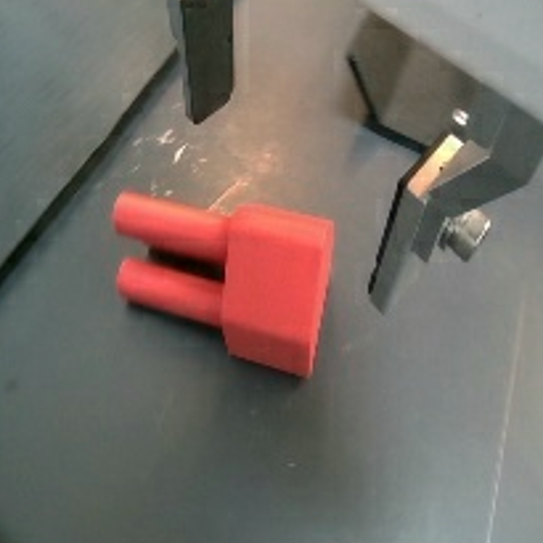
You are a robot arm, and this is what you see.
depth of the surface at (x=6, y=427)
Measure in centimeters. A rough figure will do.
19 cm
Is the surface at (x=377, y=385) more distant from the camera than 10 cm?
yes
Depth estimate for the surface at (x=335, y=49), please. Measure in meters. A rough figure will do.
0.31 m
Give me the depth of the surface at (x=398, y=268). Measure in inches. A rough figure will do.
5 in
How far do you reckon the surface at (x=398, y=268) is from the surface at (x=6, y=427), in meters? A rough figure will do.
0.18 m
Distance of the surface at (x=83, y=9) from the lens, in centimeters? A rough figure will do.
25 cm
